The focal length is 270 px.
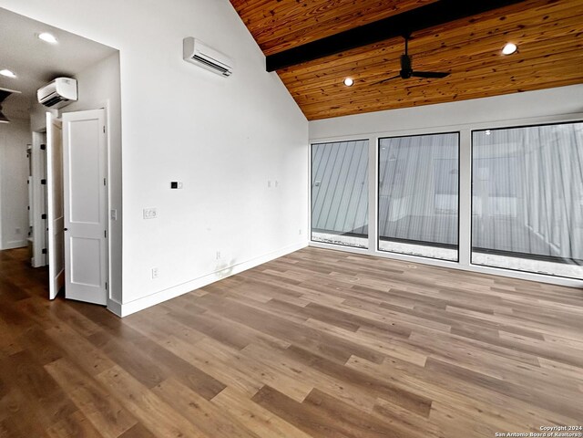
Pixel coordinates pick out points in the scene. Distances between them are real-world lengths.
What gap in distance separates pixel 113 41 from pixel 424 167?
5287 mm

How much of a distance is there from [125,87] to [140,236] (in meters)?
1.72

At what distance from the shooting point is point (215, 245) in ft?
13.9

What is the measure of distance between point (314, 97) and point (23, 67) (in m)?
4.62

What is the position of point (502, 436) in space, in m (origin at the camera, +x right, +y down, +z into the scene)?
(1.27, 1.31, 1.61)

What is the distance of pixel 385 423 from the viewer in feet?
5.55

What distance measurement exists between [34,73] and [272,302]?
4.40 metres

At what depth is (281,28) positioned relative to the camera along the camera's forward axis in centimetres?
450

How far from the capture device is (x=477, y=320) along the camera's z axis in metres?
3.04

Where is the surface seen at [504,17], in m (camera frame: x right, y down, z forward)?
(2.62, -2.47, 3.29)

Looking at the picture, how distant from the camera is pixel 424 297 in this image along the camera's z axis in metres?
3.68

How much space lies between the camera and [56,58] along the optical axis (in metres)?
3.15

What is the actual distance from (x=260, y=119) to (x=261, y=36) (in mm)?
1402

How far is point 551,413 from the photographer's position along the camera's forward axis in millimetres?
1781

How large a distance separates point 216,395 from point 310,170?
553 centimetres

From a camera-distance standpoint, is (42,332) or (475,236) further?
(475,236)

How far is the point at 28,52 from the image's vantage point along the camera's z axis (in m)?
2.96

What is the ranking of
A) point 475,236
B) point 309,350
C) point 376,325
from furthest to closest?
point 475,236
point 376,325
point 309,350

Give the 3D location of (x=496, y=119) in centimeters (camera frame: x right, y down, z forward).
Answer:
(342, -167, 448)

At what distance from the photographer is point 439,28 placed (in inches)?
144

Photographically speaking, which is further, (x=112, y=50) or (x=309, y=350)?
(x=112, y=50)

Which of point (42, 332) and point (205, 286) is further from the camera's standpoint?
point (205, 286)

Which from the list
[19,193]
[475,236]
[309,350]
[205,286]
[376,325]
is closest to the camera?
[309,350]
